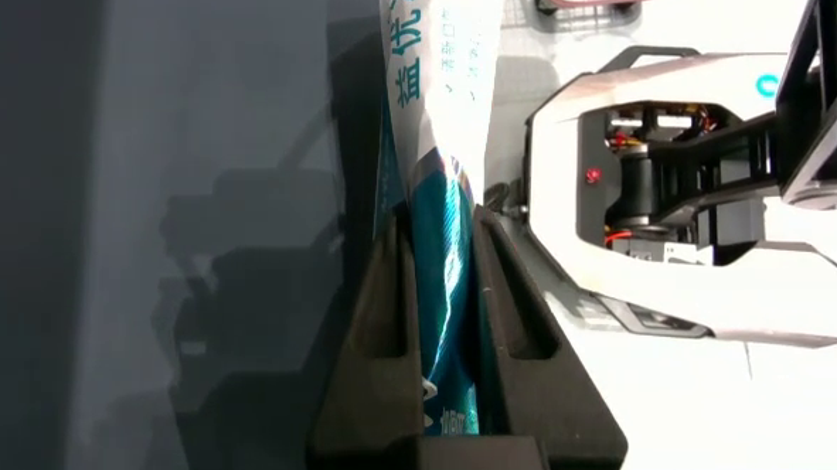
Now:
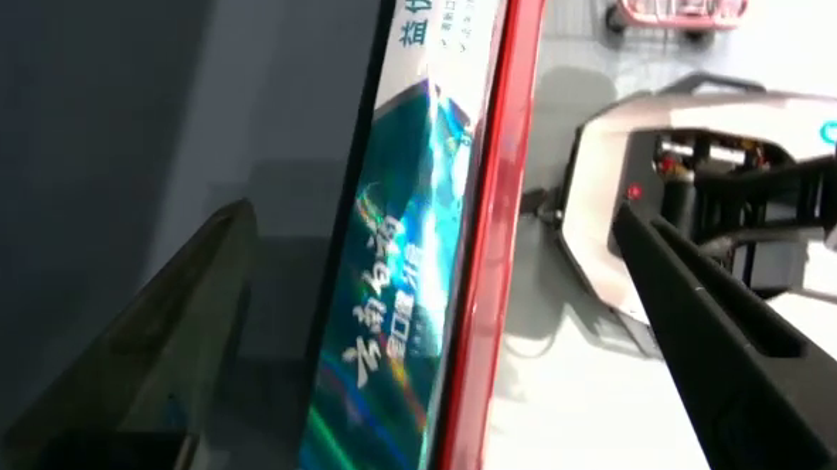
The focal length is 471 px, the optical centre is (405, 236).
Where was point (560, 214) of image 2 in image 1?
[525, 209]
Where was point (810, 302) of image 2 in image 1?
[777, 253]
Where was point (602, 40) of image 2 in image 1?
[535, 24]
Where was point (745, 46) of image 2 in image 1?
[672, 9]
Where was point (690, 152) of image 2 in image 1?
[639, 124]
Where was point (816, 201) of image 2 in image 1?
[766, 155]
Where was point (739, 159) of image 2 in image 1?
[686, 123]
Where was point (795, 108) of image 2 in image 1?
[730, 67]
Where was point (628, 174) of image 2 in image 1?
[584, 158]
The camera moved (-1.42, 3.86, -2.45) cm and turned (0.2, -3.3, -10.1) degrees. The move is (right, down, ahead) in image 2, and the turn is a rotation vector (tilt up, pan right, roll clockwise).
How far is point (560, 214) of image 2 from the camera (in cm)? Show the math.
Same point in image 1: (525, 209)
Lens distortion: small
Without the rotation = (525, 209) rotated by (-0.2, 3.3, 10.1) degrees = (557, 234)
Shift in y = 234 - 214 = 20 px
Pixels from centre = 234 - 236 = -2 px
Depth = (focal length * move down - pixels from centre * move ahead) / shift = (471 * 3.86 - (-2) * (-2.45)) / 20 = (1818.06 - 4.9) / 20 = 1813.16 / 20 = 90.7 cm
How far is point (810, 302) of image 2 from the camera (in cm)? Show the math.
Same point in image 1: (777, 253)
Lens distortion: small
Without the rotation = (777, 253) rotated by (-0.2, 3.3, 10.1) degrees = (814, 326)
Shift in y = 326 - 302 = 24 px
Pixels from centre = 326 - 236 = 90 px
Depth = (focal length * move down - pixels from centre * move ahead) / shift = (471 * 3.86 - 90 * (-2.45)) / 24 = (1818.06 - (-220.5)) / 24 = 2038.56 / 24 = 84.9 cm
